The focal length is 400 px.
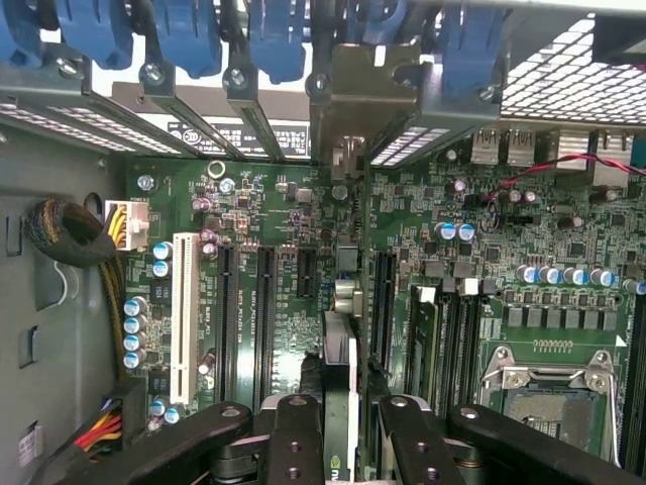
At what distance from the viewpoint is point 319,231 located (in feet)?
0.68

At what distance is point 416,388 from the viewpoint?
0.693ft

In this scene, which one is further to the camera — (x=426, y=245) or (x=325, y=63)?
(x=426, y=245)

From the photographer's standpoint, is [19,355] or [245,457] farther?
[19,355]

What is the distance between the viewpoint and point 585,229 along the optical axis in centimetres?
21.1

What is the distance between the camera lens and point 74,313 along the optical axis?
0.18m

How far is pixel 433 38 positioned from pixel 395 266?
0.13 m

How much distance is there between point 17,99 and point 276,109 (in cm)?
6.7

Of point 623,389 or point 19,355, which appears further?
point 623,389

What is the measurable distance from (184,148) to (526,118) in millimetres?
148

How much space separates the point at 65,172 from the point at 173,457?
0.14 m

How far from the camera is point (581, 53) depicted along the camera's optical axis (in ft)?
0.34

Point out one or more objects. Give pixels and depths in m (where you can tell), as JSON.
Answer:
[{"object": "gpu", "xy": [341, 356]}, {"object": "blue latches", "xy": [272, 35], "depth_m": 0.083}]

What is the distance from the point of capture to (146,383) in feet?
0.69

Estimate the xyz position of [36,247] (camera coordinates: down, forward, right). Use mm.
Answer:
(0, 143, -104)

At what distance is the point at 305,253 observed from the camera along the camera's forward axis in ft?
0.67

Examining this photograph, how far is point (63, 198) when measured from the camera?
16.5cm

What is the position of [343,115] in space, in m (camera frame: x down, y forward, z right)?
(-0.038, 0.115, 0.006)
